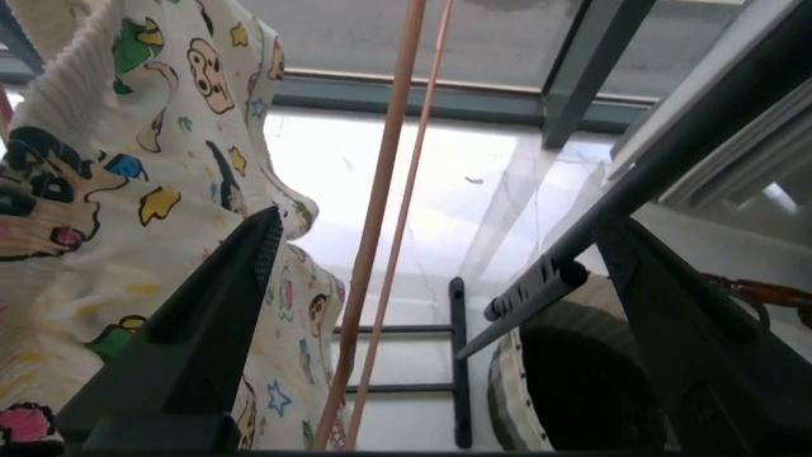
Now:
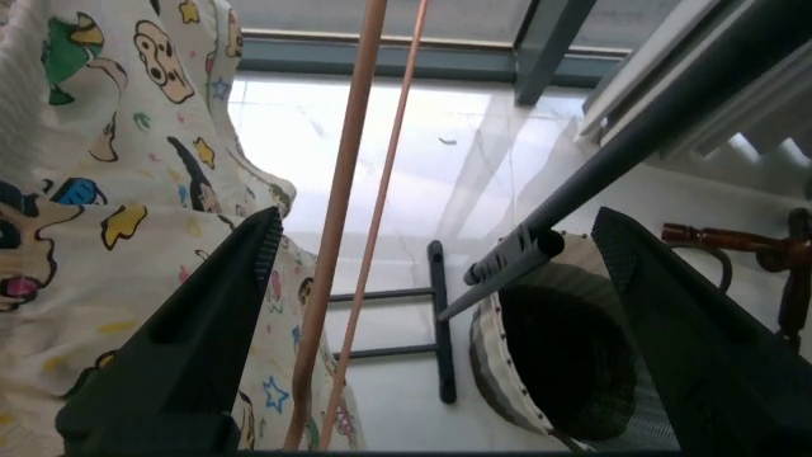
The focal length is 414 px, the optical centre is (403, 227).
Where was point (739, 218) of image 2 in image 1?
[777, 272]
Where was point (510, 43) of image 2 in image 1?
[539, 89]
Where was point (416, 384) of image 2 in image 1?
[432, 425]
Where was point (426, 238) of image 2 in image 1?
[449, 276]
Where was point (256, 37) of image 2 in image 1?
[297, 76]
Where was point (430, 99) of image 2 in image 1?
[458, 139]
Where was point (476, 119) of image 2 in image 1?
[503, 161]
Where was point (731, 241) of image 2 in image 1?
[769, 295]
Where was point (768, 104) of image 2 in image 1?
[805, 155]
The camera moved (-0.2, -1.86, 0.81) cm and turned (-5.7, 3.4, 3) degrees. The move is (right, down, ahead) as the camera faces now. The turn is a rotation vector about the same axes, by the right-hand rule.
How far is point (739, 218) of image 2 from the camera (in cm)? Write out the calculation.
Match in image 1: (777, 272)
Lens distortion: too large to triangulate
Depth by eye ≈ 118.7 cm
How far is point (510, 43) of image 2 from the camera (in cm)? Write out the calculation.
Match in image 1: (539, 89)
Lens distortion: small
Corrected for the turn = (539, 89) rotated by (5.7, -3.4, -3) degrees = (508, 38)
Shift in y = 38 − 43 = -5 px, too small to triangulate
Depth by eye ≈ 119.2 cm
